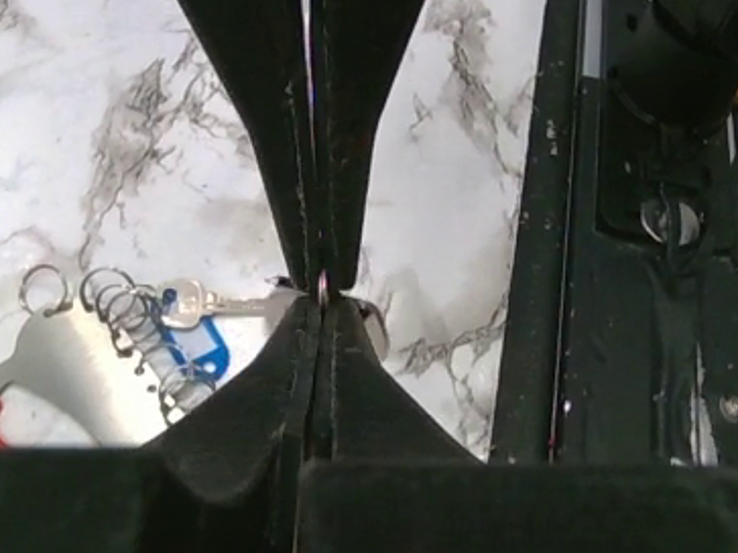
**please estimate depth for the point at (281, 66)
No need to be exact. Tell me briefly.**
The range from the camera to the point at (281, 66) is 10 centimetres.

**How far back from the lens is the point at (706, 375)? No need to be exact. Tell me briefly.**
From the lens, the point at (706, 375) is about 37 centimetres away.

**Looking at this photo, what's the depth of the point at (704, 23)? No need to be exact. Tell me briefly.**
Relative to the camera, the point at (704, 23) sits at a depth of 35 centimetres.

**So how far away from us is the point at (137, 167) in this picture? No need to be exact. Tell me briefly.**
Seen from the camera, the point at (137, 167) lies at a depth of 39 centimetres.

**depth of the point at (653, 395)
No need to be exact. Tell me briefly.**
The distance from the camera to the point at (653, 395) is 36 centimetres.

